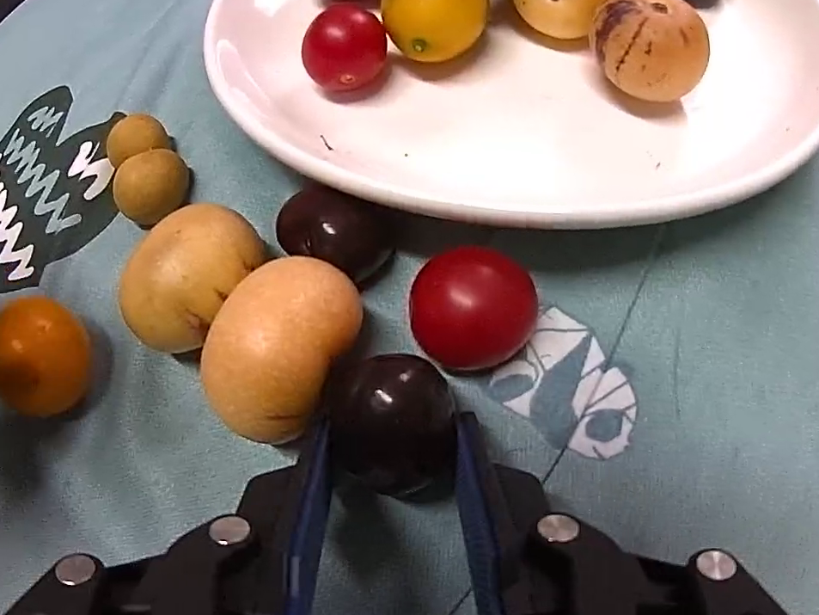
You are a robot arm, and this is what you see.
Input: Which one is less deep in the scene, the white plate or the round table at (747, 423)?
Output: the round table
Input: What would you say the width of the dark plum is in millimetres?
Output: 27 millimeters
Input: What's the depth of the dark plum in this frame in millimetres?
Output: 105 millimeters
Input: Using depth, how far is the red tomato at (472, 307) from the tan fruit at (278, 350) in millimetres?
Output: 44 millimeters
